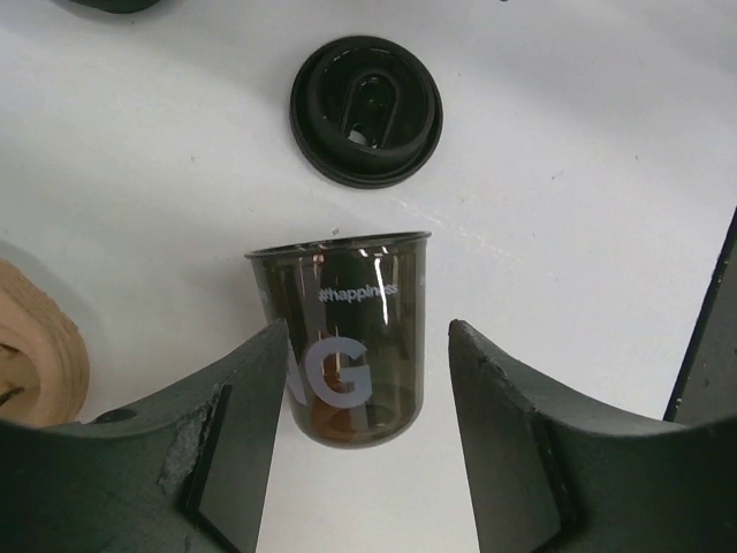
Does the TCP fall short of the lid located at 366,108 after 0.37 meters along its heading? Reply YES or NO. NO
